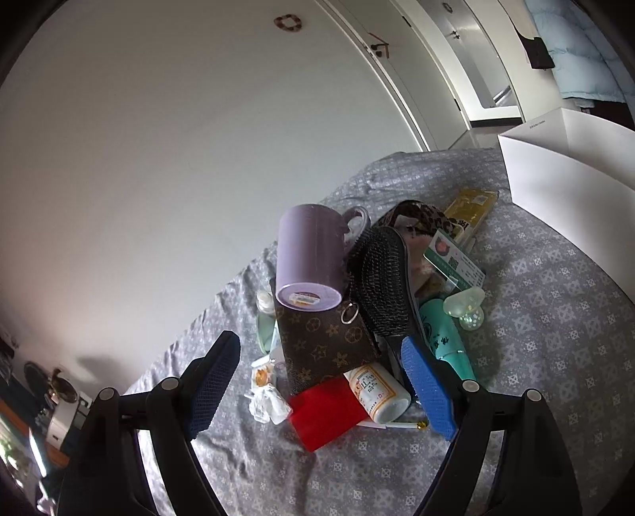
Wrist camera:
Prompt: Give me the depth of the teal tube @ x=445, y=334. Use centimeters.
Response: That's 20.8cm.

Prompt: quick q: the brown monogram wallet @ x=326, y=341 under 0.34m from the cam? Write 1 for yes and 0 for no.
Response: 1

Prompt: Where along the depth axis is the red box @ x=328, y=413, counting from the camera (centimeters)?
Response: Close to 23.2cm.

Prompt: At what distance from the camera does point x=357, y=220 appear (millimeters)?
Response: Depth: 284mm.

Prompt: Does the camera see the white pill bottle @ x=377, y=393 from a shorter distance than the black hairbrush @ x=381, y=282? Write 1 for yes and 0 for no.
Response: 1

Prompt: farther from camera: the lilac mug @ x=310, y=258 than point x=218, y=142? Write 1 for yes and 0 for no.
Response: 0

